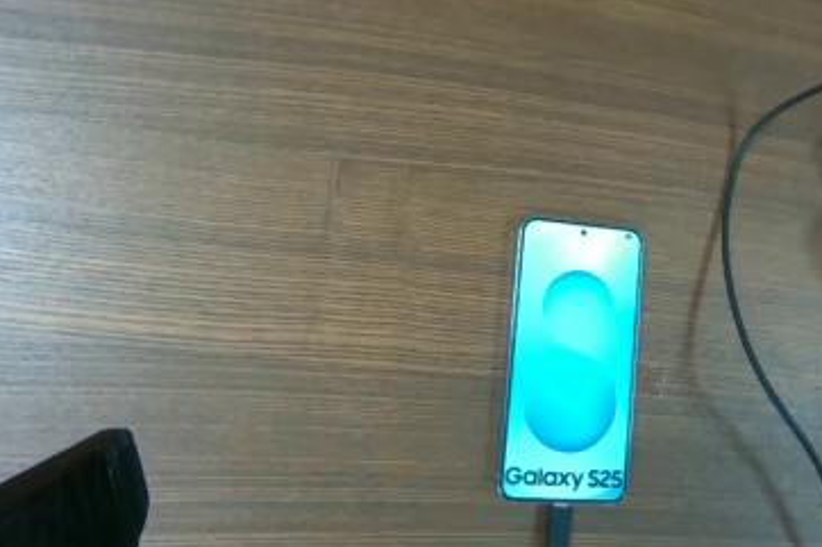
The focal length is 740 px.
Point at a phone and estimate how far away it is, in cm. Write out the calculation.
Pixel: (580, 262)
Edges: (562, 501), (581, 225)
Size in pixels = sqrt((581 - 562)**2 + (501 - 225)**2) = 277 px
True size ~ 14.5 cm
Depth = focal length * true size / size in pixels = 740 * 14.5 / 277 = 38.7 cm
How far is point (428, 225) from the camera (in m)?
0.388
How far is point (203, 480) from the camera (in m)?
0.345
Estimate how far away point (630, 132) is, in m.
0.425
